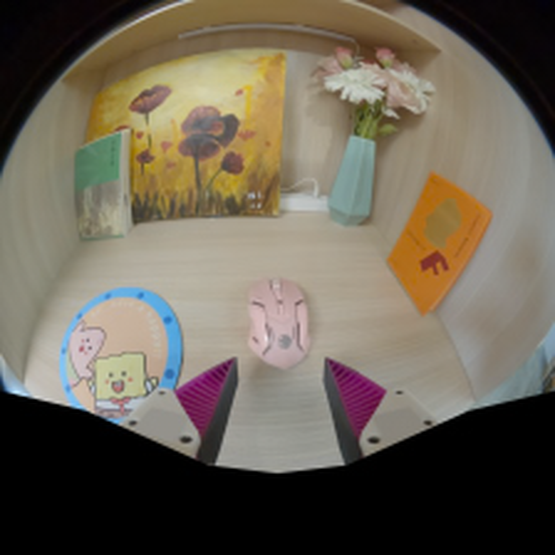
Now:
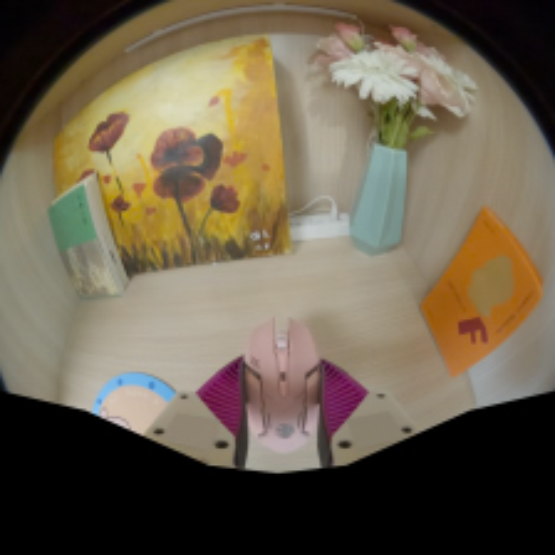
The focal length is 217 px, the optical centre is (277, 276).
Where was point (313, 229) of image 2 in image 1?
[298, 202]
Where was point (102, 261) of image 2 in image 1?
[116, 200]
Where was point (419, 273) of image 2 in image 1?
[387, 242]
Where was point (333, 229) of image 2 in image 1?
[314, 204]
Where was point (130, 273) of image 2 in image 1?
[135, 219]
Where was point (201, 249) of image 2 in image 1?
[205, 201]
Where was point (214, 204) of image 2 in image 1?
[223, 166]
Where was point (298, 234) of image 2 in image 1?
[285, 204]
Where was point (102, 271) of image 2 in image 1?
[113, 210]
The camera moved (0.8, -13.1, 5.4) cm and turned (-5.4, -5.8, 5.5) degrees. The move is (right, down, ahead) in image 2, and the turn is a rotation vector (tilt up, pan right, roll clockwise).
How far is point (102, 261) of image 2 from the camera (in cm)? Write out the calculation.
Match in image 1: (116, 200)
Lens distortion: too large to triangulate
Estimated depth ≈ 30.2 cm
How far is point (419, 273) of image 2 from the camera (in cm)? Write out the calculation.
Match in image 1: (387, 242)
Lens distortion: too large to triangulate
Estimated depth ≈ 33.6 cm
